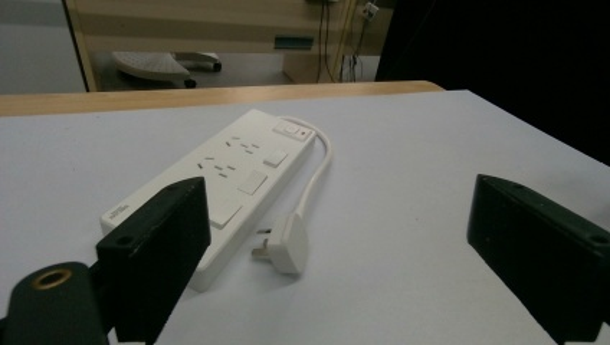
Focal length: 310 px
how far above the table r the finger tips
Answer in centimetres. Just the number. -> 13.1
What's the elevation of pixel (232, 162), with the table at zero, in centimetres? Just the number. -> 2.5
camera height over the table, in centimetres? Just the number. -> 20.4
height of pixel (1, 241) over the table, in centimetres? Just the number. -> 0.0
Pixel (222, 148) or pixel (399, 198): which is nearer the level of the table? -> pixel (399, 198)
